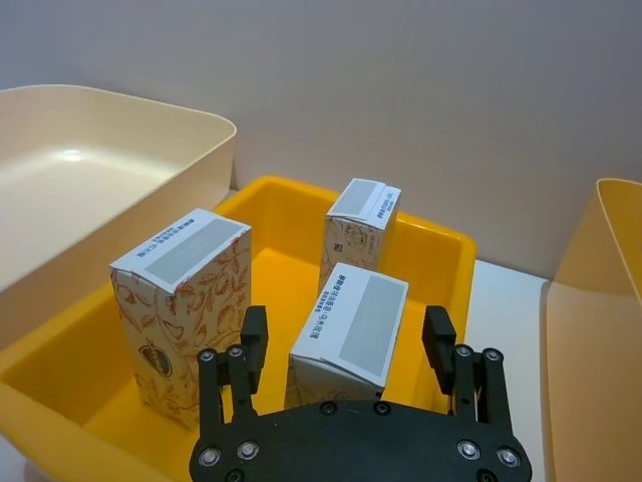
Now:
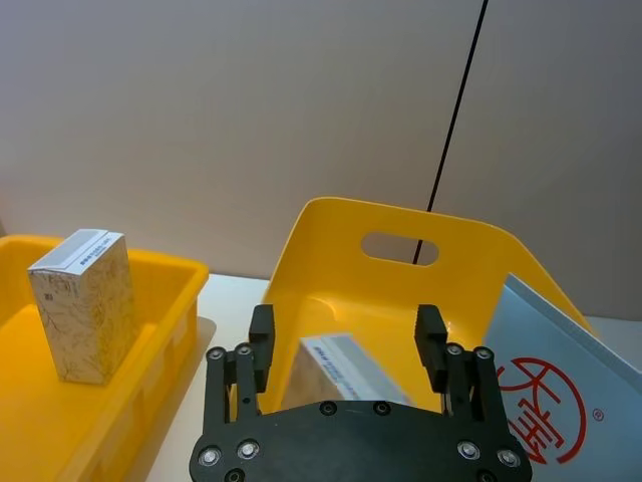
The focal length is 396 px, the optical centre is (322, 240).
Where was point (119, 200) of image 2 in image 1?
[354, 153]
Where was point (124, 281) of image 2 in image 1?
[389, 242]
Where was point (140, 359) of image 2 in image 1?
hidden
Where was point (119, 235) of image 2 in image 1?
[399, 190]
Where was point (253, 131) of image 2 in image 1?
[536, 87]
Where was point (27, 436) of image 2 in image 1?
hidden
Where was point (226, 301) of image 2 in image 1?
hidden
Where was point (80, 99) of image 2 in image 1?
[344, 38]
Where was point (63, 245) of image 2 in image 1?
[349, 193]
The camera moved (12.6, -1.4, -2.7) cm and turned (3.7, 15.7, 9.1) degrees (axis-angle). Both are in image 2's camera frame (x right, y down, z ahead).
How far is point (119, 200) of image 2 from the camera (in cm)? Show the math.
Same point in image 1: (354, 153)
Lens distortion: small
Corrected for the turn = (354, 153) rotated by (-3.7, -15.7, -9.1) degrees = (233, 183)
Shift in x = 233 - 119 = 114 px
Pixels from centre = 233 - 322 = -89 px
Depth = (focal length · move right - pixels from centre · move ahead) / shift = (396 · 12.6 - (-89) · (-2.7)) / 114 = (4989.6 - 240.3) / 114 = 4749.3 / 114 = 41.7 cm
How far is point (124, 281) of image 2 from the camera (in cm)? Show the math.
Same point in image 1: (389, 242)
Lens distortion: small
Corrected for the turn = (389, 242) rotated by (-3.7, -15.7, -9.1) degrees = (282, 266)
Shift in x = 282 - 124 = 158 px
Pixels from centre = 282 - 322 = -40 px
Depth = (focal length · move right - pixels from centre · move ahead) / shift = (396 · 12.6 - (-40) · (-2.7)) / 158 = (4989.6 - 108) / 158 = 4881.6 / 158 = 30.9 cm
